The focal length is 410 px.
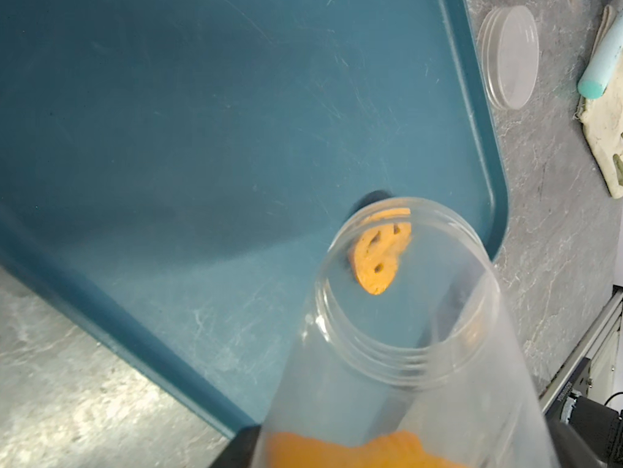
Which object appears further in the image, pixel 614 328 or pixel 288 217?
pixel 614 328

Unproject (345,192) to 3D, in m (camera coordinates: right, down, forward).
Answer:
(0.017, -0.018, 0.193)

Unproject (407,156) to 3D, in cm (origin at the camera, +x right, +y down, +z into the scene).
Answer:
(5.3, -4.0, 21.7)

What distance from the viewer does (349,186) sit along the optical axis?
19.5 centimetres

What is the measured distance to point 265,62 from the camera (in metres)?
0.16

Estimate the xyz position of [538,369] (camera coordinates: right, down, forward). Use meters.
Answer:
(0.254, 0.142, 0.426)

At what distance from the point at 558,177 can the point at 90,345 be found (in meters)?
0.40

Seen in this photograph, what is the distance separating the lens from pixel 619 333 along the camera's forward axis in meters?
0.69

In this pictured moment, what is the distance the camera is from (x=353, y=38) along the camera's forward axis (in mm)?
180

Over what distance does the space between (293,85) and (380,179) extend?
6.5 cm

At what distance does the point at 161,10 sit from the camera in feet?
0.44

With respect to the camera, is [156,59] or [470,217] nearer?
[156,59]

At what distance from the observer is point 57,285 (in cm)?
12.9

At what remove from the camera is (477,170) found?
266mm

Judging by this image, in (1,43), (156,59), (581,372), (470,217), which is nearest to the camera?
(1,43)

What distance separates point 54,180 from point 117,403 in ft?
0.23

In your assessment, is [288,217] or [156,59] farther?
[288,217]

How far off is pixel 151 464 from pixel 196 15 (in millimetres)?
147

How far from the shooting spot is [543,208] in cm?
36.0

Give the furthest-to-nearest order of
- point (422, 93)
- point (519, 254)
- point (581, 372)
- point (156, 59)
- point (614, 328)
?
point (614, 328)
point (581, 372)
point (519, 254)
point (422, 93)
point (156, 59)

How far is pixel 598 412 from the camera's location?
46.6 cm

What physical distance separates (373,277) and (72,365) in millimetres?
116

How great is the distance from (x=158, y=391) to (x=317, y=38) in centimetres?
13.8
